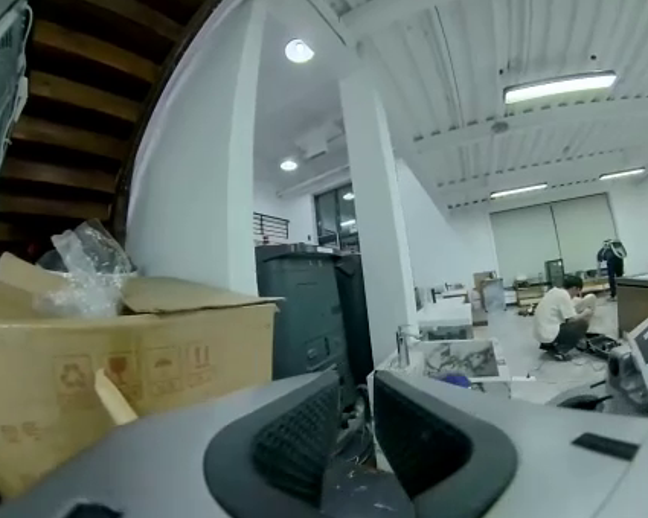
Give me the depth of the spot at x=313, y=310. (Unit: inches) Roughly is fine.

Estimated at 41 inches.

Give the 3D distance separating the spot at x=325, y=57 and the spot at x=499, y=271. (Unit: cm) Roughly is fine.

Approximately 498 centimetres.

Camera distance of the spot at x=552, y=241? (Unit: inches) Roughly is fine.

Approximately 136 inches.

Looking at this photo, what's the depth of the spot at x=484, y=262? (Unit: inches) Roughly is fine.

It's about 165 inches away.

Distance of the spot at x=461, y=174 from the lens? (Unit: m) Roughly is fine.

Estimated at 3.56 metres.

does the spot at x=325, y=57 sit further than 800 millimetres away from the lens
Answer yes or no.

Yes.

